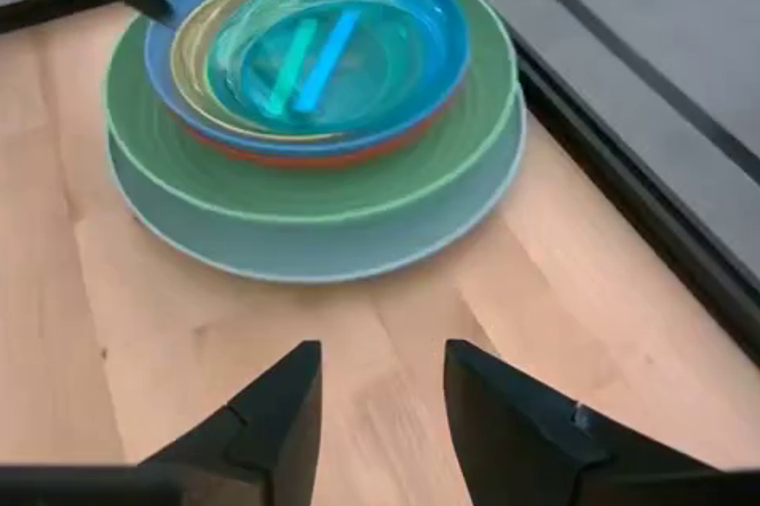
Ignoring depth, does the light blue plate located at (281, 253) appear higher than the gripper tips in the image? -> yes
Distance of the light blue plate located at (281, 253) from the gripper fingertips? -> 17.2 cm
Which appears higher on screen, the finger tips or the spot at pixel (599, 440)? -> the finger tips
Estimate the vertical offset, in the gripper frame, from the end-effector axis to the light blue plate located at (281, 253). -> 3.1 cm down
